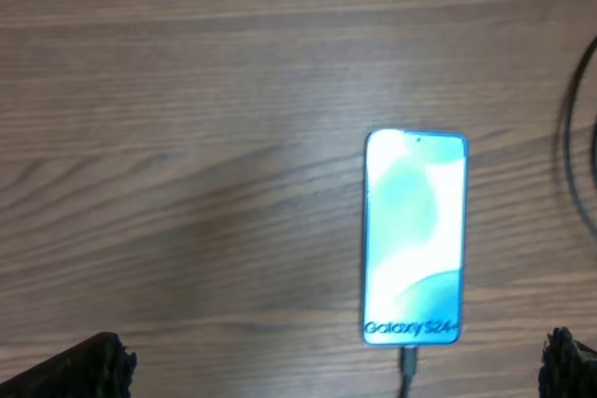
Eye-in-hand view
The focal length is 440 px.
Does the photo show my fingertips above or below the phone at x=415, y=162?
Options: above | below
below

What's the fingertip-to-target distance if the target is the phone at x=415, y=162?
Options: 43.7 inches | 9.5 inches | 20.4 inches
9.5 inches

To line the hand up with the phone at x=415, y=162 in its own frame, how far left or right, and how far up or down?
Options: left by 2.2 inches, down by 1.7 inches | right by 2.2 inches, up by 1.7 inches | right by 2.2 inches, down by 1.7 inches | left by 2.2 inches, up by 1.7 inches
right by 2.2 inches, down by 1.7 inches

